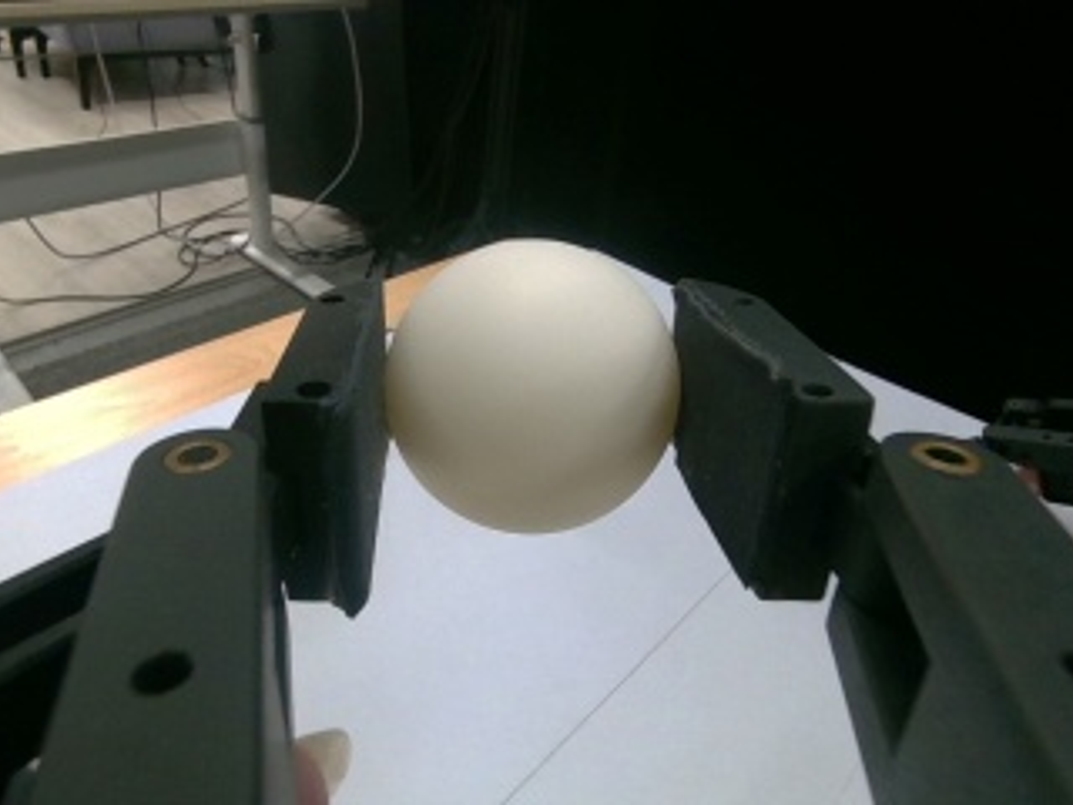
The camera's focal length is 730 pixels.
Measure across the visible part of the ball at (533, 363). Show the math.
Real span ≈ 4.7 cm
Edge pixels: (533, 239), (533, 531)
Apparent span = 531 − 239 = 292 px
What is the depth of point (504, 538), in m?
0.392
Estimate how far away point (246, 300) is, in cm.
199.1
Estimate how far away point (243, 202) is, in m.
2.553
